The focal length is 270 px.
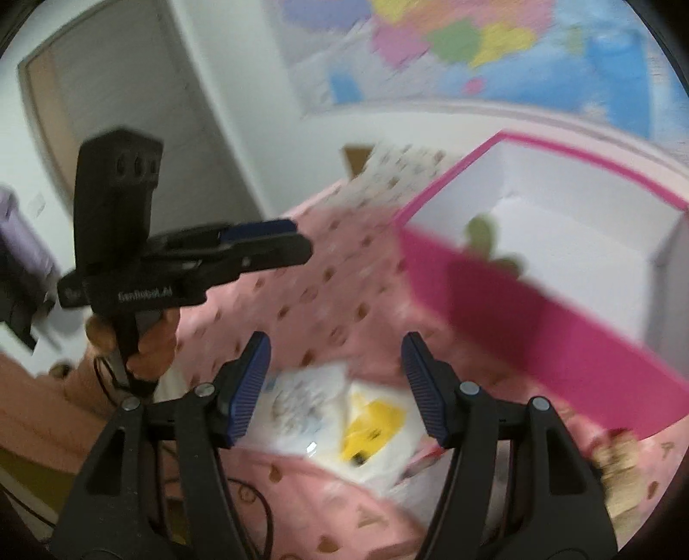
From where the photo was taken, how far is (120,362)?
14.3cm

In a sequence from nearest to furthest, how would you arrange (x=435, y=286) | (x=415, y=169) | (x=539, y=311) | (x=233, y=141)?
(x=539, y=311) < (x=435, y=286) < (x=415, y=169) < (x=233, y=141)

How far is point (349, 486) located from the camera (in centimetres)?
15.3

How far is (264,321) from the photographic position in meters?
0.316

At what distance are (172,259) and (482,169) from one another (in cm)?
32.3

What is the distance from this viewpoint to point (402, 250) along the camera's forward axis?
0.226 metres

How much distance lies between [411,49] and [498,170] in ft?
0.794

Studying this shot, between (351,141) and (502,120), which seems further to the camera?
(351,141)

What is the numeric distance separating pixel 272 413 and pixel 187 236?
15.9 cm

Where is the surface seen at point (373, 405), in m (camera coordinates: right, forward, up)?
(0.030, 0.177, -0.100)

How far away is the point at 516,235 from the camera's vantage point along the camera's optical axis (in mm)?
273

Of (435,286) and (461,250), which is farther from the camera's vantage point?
(435,286)

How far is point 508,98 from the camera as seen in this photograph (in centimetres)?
24.7

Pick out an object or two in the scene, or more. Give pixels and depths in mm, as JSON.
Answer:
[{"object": "white plastic-wrapped pack", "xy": [339, 424], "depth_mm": 174}]

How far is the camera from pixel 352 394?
193 millimetres

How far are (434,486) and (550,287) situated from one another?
22.4cm

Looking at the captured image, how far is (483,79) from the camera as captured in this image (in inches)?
10.08

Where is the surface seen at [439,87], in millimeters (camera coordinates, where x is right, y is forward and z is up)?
(167, 323, 290)
